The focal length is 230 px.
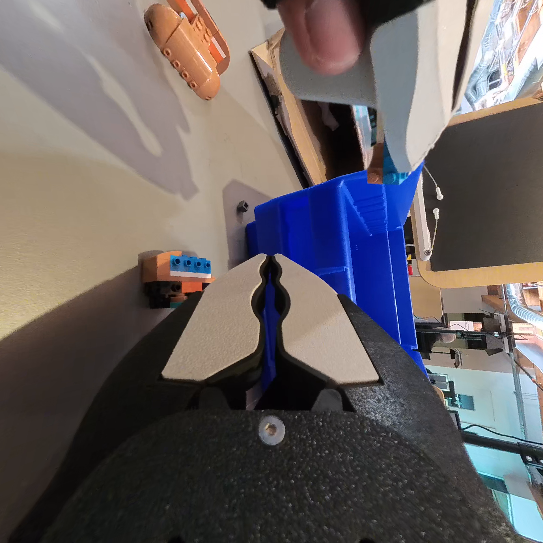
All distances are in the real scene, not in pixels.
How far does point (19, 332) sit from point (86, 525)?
0.318 feet

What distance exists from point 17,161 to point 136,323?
92 mm

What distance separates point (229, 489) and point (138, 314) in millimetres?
120

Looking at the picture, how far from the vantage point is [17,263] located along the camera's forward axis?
98 mm

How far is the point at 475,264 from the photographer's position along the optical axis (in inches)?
17.54

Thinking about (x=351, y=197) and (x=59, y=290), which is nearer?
(x=59, y=290)

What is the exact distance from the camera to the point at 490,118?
17.09 inches

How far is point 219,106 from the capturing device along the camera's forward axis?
218 millimetres

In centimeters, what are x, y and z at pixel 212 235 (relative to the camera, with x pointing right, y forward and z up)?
(-5.0, 19.3, 3.0)

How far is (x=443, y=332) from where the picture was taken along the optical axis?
1370mm

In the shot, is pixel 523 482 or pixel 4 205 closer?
pixel 4 205

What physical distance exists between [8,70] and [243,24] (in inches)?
10.76

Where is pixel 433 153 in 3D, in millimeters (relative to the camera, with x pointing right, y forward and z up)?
(329, 463, 241)

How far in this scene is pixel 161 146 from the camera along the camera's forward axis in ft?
0.529

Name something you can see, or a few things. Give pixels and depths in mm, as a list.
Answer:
- tabletop (88, 181): 122 mm

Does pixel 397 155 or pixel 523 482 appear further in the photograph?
pixel 523 482

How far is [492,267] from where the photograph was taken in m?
0.438

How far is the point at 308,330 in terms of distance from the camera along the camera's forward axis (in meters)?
0.079
